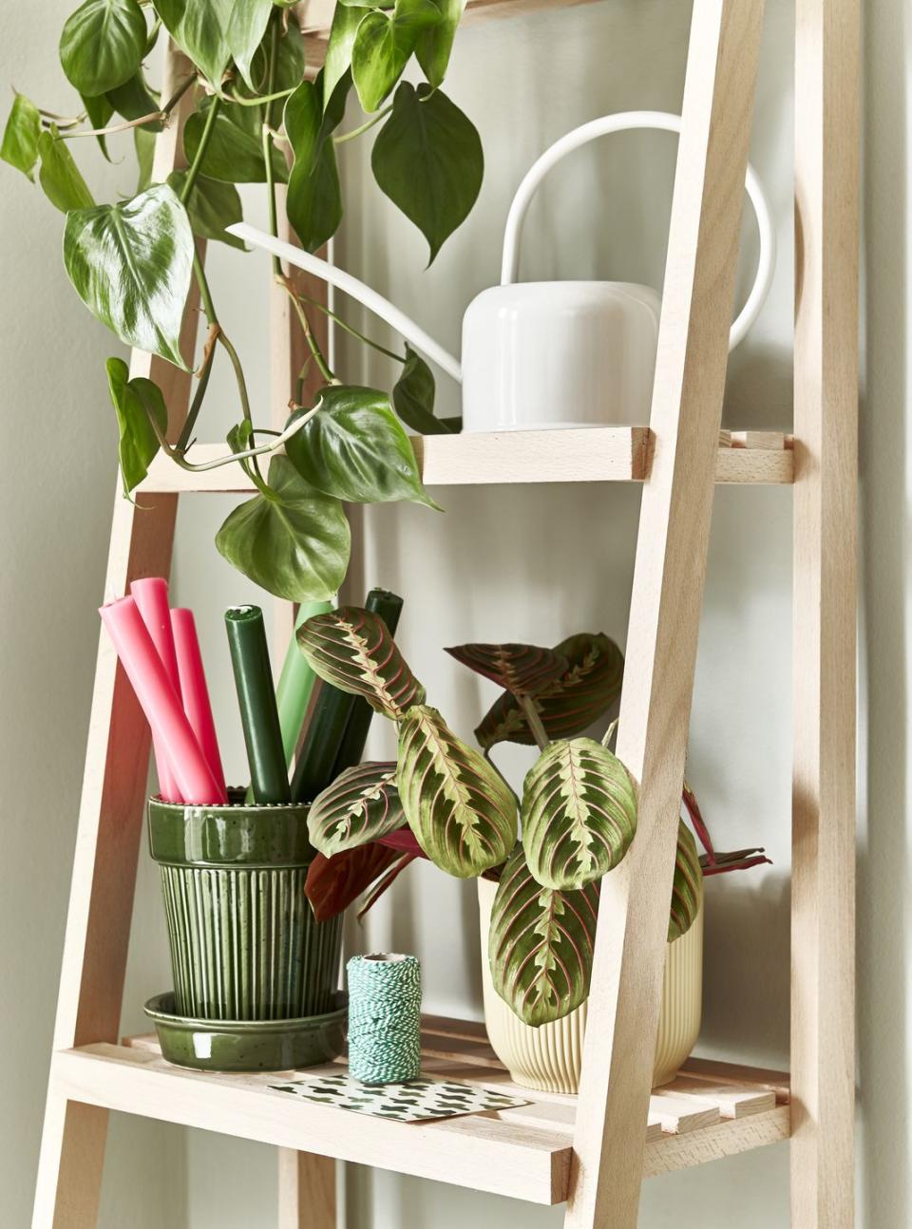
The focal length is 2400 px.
What's the depth to the ribbed yellow pot at (564,1036)?

The depth of the ribbed yellow pot at (564,1036) is 1.5 metres.

Please estimate the real-world length of the white watering can, taking its longest visible dimension.

Based on the photo, the length of the white watering can is estimated at 0.3 metres.

